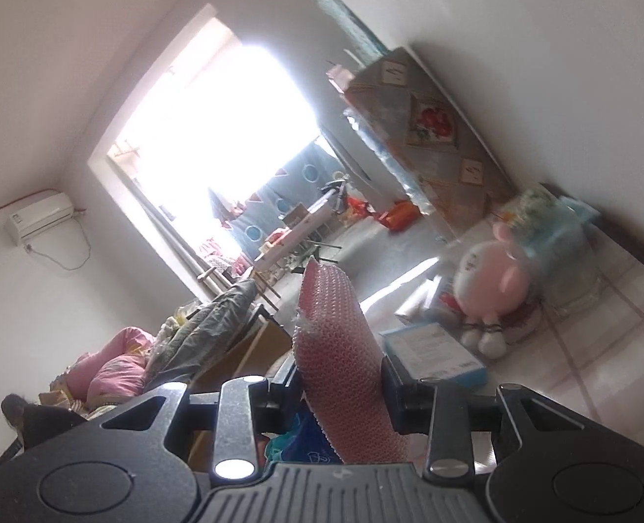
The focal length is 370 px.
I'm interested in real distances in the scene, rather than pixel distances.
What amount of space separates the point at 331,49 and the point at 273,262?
168.4 centimetres

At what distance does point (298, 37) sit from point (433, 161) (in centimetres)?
215.4

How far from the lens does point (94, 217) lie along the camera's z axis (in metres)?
3.231

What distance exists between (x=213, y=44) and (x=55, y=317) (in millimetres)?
3022

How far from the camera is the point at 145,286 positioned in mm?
3391

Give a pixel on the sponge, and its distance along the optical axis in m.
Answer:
(341,358), 0.112 m

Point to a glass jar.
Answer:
[558, 245]

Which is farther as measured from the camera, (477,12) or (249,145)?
(249,145)

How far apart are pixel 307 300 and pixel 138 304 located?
3741 millimetres

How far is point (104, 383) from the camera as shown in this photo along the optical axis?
1121 mm

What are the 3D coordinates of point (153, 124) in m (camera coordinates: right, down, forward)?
(-2.014, -1.633, 3.838)

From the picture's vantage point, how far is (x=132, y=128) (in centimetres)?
366.6

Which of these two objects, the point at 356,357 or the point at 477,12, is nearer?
the point at 356,357

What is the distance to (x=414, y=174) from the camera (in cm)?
85.5

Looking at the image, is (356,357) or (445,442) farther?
(356,357)

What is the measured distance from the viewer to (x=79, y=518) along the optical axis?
3.7 cm

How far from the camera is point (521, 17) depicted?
0.218m

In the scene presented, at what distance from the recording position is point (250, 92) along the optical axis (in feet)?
11.686

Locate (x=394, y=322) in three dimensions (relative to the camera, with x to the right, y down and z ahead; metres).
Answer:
(0.106, 0.090, 0.527)
